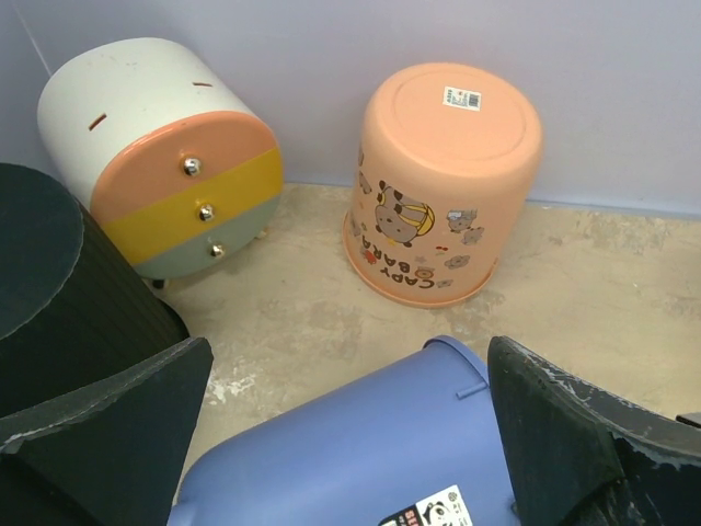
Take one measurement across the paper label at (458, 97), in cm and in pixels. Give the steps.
Real size ~ 4.3 cm
Endpoints: (444, 95), (480, 102)
Size in pixels = sqrt((480 - 444)**2 + (102 - 95)**2) = 37 px
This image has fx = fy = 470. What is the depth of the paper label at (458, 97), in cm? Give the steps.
Depth = focal length * real size / size in pixels = 470 * 4.3 / 37 = 54.6 cm
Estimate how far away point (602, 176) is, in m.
0.77
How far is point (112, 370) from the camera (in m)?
0.41
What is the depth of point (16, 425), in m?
0.08
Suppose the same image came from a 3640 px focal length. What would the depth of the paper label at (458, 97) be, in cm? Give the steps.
Depth = focal length * real size / size in pixels = 3640 * 4.3 / 37 = 423.0 cm
